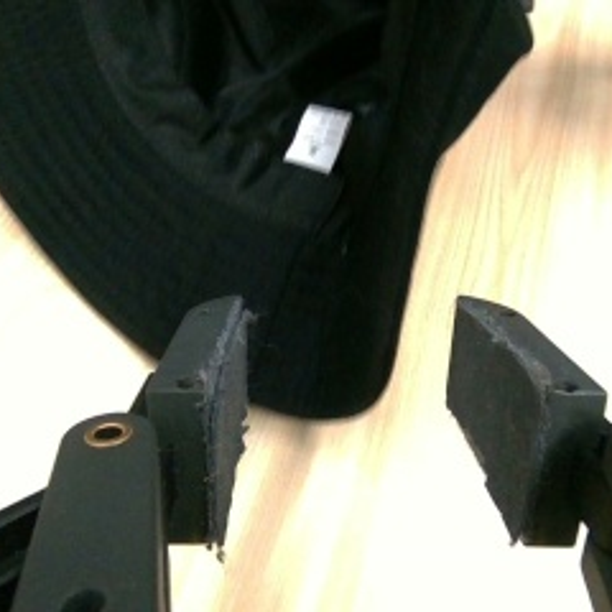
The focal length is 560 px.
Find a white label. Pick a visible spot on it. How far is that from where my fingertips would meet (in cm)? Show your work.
Where the fingertips would meet: pixel (348, 343), depth: about 11.4 cm
White label: pixel (317, 136), depth: about 27.5 cm
Ahead = object depth - fingertip depth = 27.5 - 11.4 = 16.1 cm
Right of the fingertips: about -0.2 cm
Down from the fingertips: about -9.2 cm
Straight-line distance = sqrt(ahead^2 + right^2 + down^2) = sqrt(16.1^2 + (-0.2)^2 + (-9.2)^2) = 18.5 cm
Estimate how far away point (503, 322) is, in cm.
9.0
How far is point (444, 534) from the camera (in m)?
0.180
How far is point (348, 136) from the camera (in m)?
0.274
